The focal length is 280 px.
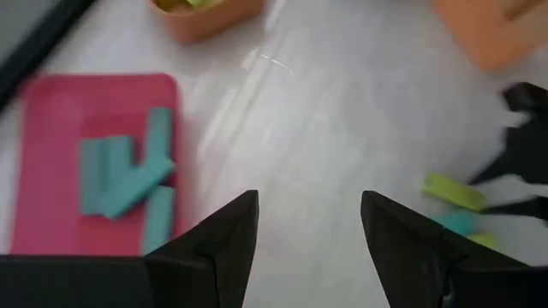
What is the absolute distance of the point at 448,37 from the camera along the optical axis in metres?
0.40

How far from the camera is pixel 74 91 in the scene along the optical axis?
25.7 centimetres

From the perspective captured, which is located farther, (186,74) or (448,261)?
(186,74)

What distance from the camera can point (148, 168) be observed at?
0.27m

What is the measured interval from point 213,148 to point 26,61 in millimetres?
218

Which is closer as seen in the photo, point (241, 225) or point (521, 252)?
point (241, 225)

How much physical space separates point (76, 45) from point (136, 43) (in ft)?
0.21

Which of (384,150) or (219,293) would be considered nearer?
(219,293)

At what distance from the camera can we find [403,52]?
382mm

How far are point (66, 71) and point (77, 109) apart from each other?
0.188 feet

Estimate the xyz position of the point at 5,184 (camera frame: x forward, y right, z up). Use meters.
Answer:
(0.270, -0.266, -0.027)

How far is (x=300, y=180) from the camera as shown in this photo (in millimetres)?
317

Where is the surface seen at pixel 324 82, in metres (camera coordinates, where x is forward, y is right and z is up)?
(0.351, 0.060, 0.094)

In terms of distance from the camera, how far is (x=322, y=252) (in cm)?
30.2

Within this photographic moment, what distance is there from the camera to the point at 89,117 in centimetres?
29.4

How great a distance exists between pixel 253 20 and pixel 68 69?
22.2 centimetres

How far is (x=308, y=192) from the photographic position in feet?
1.03

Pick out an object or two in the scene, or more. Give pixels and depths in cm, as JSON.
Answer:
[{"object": "pink bin", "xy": [51, 162], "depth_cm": 25.4}]
